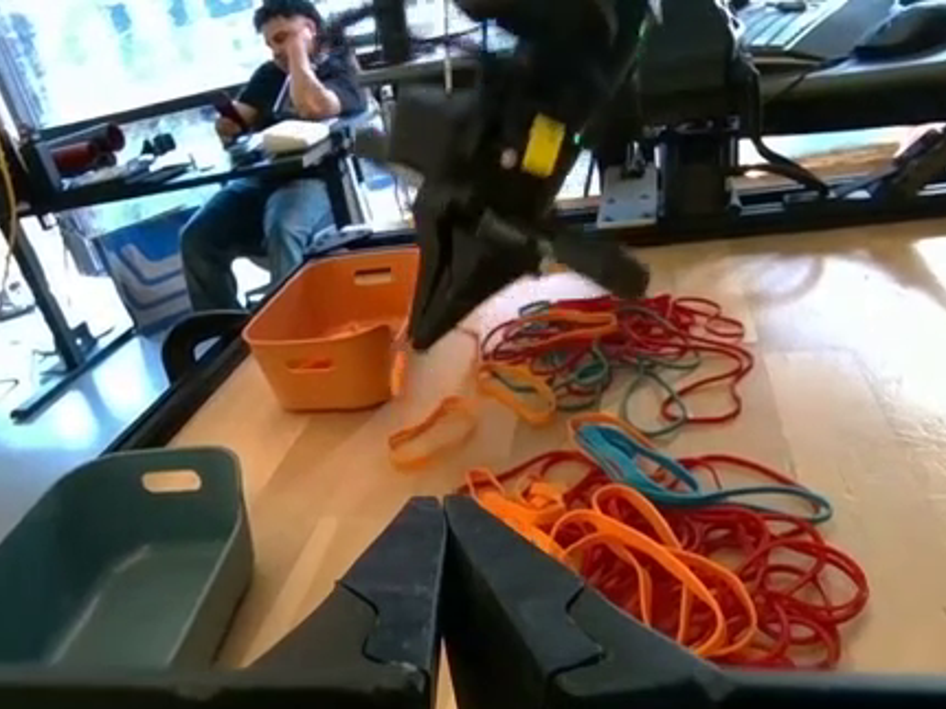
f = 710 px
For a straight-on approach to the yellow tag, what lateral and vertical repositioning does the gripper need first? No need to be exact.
68mm to the right and 62mm up
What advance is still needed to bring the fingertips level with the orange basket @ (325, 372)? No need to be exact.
345mm
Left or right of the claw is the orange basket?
Left
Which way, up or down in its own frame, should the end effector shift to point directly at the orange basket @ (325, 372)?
Down
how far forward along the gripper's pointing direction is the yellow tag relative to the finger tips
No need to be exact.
267mm
